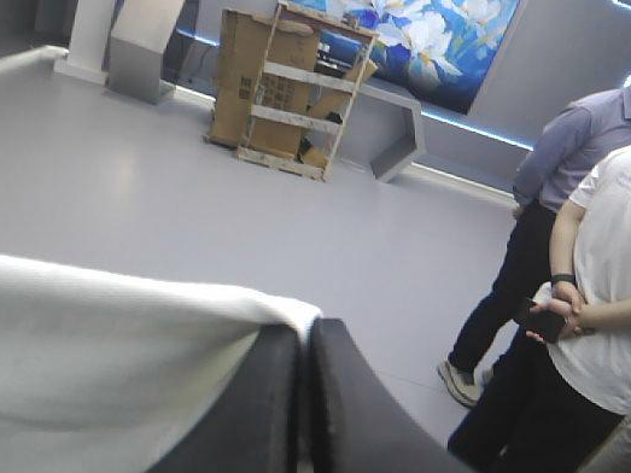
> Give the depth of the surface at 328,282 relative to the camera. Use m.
2.97 metres
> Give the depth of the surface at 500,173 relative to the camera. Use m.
5.85 metres
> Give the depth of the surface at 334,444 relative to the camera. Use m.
0.08 metres
